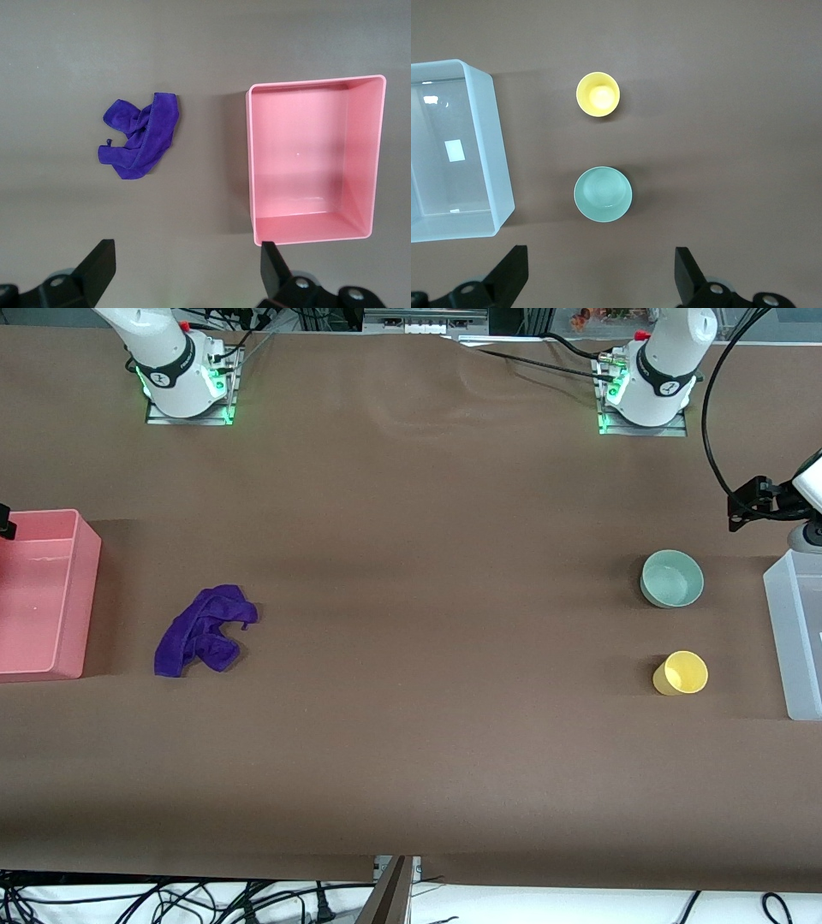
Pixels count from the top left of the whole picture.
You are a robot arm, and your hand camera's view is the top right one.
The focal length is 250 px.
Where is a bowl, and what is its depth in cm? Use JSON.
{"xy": [603, 194], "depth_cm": 55.6}
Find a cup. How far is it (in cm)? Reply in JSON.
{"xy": [597, 94], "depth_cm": 51.1}
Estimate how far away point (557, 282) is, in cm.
60.1
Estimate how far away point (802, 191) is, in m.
0.545
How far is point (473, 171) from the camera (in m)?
0.552
